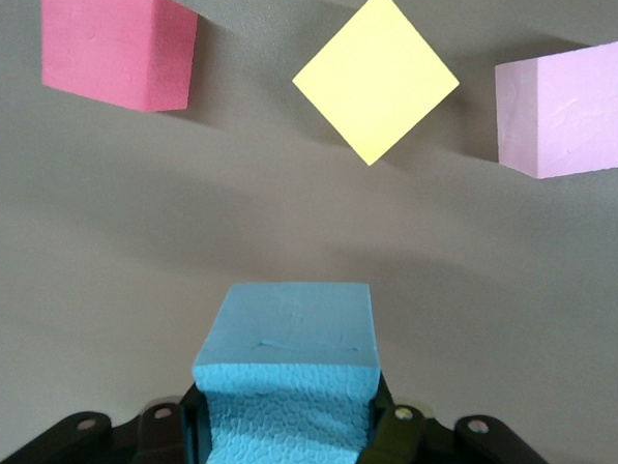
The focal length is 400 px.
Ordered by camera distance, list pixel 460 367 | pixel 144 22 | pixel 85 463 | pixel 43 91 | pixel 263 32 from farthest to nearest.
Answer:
pixel 460 367, pixel 43 91, pixel 263 32, pixel 144 22, pixel 85 463

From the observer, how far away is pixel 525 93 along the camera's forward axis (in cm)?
21.4

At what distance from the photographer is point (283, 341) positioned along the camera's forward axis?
13.3 cm

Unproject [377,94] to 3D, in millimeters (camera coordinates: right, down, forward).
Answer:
(35, -70, 204)

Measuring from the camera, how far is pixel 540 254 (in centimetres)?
28.5

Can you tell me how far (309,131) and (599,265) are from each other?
0.758 feet

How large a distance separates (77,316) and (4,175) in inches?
4.87

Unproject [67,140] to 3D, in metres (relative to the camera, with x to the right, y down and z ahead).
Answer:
(-0.174, -0.066, 0.293)

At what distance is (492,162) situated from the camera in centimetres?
26.9

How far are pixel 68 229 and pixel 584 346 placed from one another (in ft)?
1.35

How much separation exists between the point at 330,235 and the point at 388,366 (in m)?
0.12

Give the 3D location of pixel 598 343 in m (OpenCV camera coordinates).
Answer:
(0.225, 0.087, 0.302)

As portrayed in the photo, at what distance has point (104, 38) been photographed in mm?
213

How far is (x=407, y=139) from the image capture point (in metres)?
0.27

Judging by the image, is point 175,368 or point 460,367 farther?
point 175,368

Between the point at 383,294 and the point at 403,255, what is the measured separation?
0.115ft

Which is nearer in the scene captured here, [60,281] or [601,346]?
[601,346]

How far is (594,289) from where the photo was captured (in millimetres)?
289

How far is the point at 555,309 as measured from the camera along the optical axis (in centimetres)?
29.7

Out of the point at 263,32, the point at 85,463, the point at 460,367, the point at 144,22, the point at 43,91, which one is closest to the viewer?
the point at 85,463

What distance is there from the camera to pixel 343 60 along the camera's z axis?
200mm

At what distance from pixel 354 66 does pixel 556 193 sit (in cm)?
17.3

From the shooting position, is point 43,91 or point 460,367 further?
point 460,367
